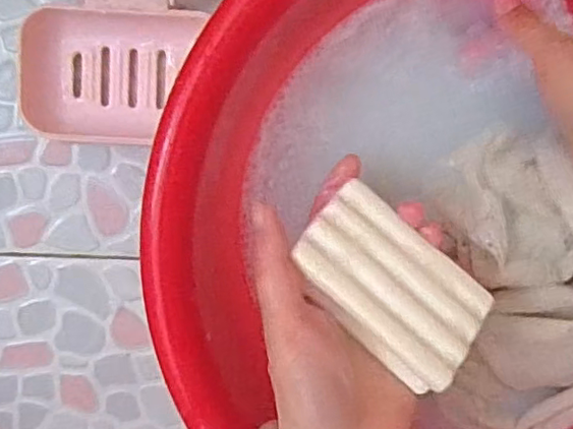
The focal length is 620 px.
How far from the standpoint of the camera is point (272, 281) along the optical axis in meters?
0.29

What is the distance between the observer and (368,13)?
356 mm

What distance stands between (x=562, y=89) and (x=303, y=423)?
0.21 m

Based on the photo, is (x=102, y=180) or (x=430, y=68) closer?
(x=430, y=68)

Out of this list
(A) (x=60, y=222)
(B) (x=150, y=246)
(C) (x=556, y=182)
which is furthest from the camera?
(A) (x=60, y=222)

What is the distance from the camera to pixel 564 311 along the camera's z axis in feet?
1.18

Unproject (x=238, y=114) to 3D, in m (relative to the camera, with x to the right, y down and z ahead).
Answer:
(-0.025, -0.052, 0.322)

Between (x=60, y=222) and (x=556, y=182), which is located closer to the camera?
(x=556, y=182)

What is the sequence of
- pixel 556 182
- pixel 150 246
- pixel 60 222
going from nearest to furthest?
pixel 150 246 → pixel 556 182 → pixel 60 222

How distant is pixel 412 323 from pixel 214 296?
0.331 ft

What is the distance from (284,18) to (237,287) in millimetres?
141

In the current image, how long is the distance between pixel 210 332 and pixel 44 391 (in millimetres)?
200

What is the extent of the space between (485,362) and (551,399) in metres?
0.05

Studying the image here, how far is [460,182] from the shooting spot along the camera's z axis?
1.217 ft

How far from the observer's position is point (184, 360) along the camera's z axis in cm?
30.6

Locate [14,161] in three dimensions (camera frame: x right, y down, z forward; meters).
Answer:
(-0.184, -0.036, 0.421)

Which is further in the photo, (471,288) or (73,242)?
(73,242)

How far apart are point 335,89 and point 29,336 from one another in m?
0.28

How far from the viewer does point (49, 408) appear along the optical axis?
453mm

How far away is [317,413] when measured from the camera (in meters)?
0.28

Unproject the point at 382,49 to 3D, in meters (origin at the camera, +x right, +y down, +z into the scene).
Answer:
(0.057, -0.098, 0.362)

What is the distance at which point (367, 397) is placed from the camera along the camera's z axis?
11.60 inches

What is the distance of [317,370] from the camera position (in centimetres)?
28.1
